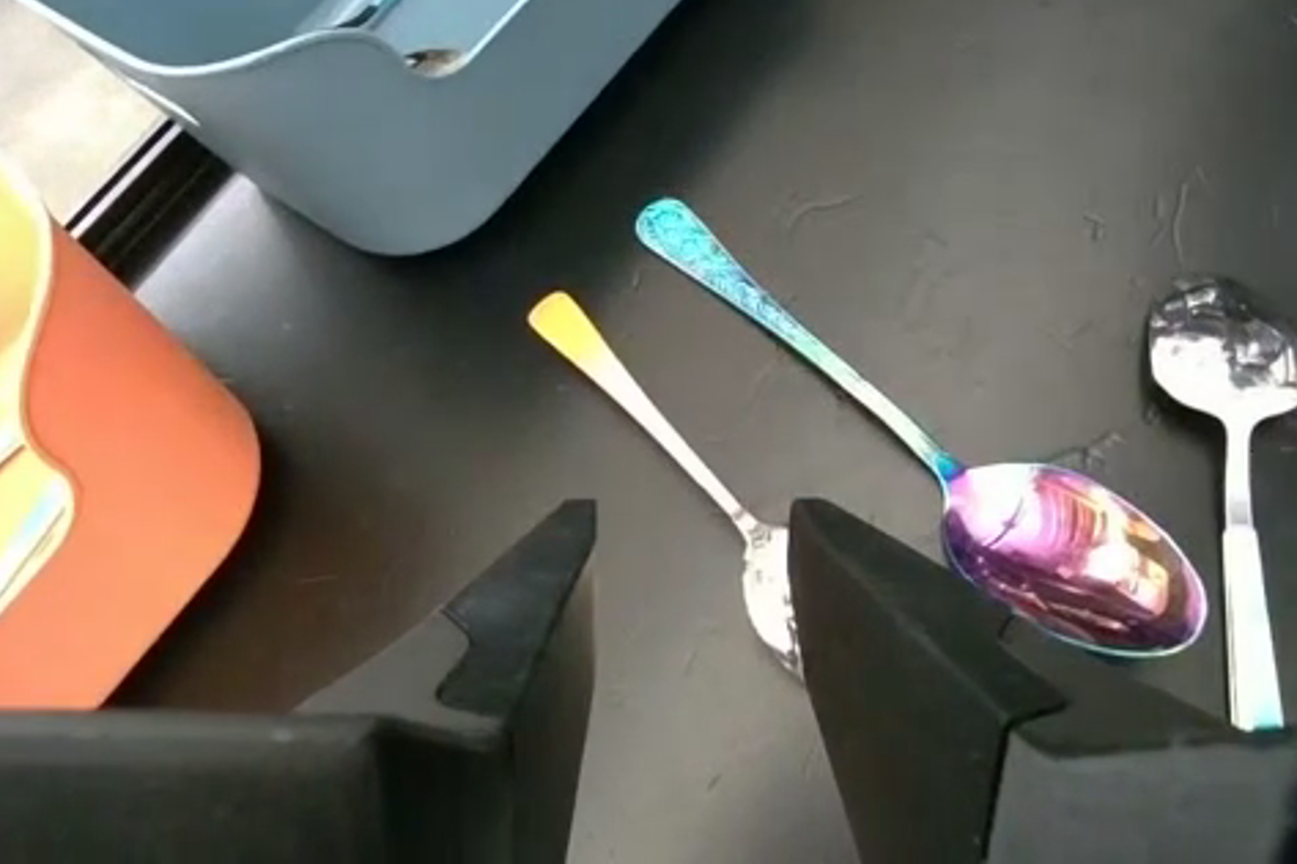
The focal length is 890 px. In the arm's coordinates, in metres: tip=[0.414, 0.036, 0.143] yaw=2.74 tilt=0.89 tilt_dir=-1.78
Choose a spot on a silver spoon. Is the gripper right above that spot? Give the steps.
Silver spoon: at (1229, 371)
Going straight down, the gripper lands at: (772, 719)
Offset right in the picture ≈ 0.130 m
Offset up in the picture ≈ 0.081 m
Picture right, in the arm's axes = (cos(yaw), sin(yaw)) = (cos(2.74), sin(2.74)) = (-0.920, 0.391)
Picture up, in the arm's axes = (-sin(yaw), cos(yaw)) = (-0.391, -0.920)
Move = offset right × picture right + offset up × picture up = 0.130 × (-0.920, 0.391) + 0.081 × (-0.391, -0.920) = (-0.151, -0.024) m
Target = tip + move = (0.414, 0.036) + (-0.151, -0.024) = (0.263, 0.012) m
Length of the move = √((-0.151)² + (-0.024)²) = 0.153 m
Lined up (within 0.02 m)? 0.153 ≥ 0.02, so no
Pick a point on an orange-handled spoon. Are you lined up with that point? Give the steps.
Orange-handled spoon: at (675, 445)
Going straight down, the gripper lands at: (772, 719)
Offset right in the picture ≈ -0.022 m
Offset up in the picture ≈ 0.078 m
Picture right, in the arm's axes = (cos(yaw), sin(yaw)) = (cos(2.74), sin(2.74)) = (-0.920, 0.391)
Picture up, in the arm's axes = (-sin(yaw), cos(yaw)) = (-0.391, -0.920)
Move = offset right × picture right + offset up × picture up = -0.022 × (-0.920, 0.391) + 0.078 × (-0.391, -0.920) = (-0.010, -0.080) m
Target = tip + move = (0.414, 0.036) + (-0.010, -0.080) = (0.404, -0.044) m
Length of the move = √((-0.010)² + (-0.080)²) = 0.081 m
Lined up (within 0.02 m)? 0.081 ≥ 0.02, so no
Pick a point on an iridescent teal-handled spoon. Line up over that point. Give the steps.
Iridescent teal-handled spoon: at (1070, 552)
Going straight down, the gripper lands at: (772, 719)
Offset right in the picture ≈ 0.074 m
Offset up in the picture ≈ 0.029 m
Picture right, in the arm's axes = (cos(yaw), sin(yaw)) = (cos(2.74), sin(2.74)) = (-0.920, 0.391)
Picture up, in the arm's axes = (-sin(yaw), cos(yaw)) = (-0.391, -0.920)
Move = offset right × picture right + offset up × picture up = 0.074 × (-0.920, 0.391) + 0.029 × (-0.391, -0.920) = (-0.079, 0.002) m
Target = tip + move = (0.414, 0.036) + (-0.079, 0.002) = (0.335, 0.038) m
Length of the move = √((-0.079)² + 0.002²) = 0.079 m
Lined up before the move (within 0.02 m)? 0.079 ≥ 0.02, so no
